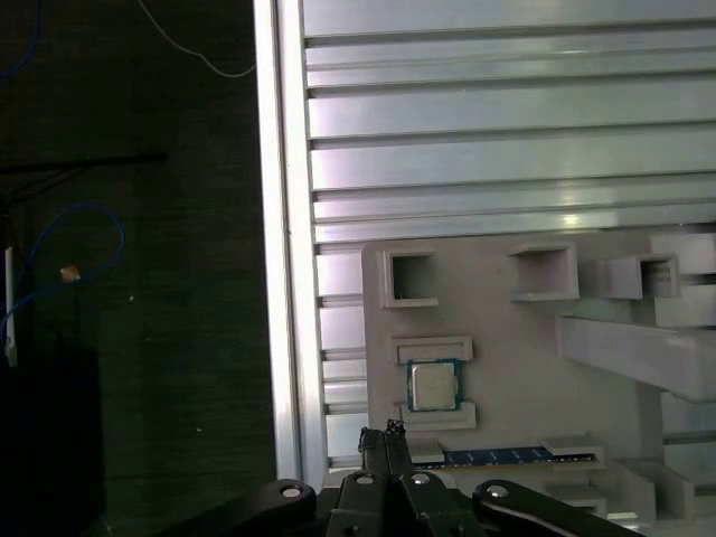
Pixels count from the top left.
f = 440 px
Given 9 cm, is the spot at pixel (689, 387) nearer the camera than that? True or false?
False.
Find how much deeper the spot at pixel (225, 138) is than the cpu at (433, 386) in this image. [cm] Roughly is fine. Just the number.
88
Tell me the distance between the camera and the spot at pixel (298, 272). [cm] Roughly is fine. Just the number.
33
What's the range from the camera to the spot at pixel (76, 341)? [cm] Roughly is fine. Just the number.
116
Please report the distance between the lens and the spot at pixel (374, 333). [cm] Roughly is fine. Just the number.
33
I'd like the distance from the camera to the spot at pixel (223, 226). [cm] Roughly is fine. Just the number.
118
Judge whether the spot at pixel (167, 491) lies more than 230 cm away from the camera. True or false?
False.
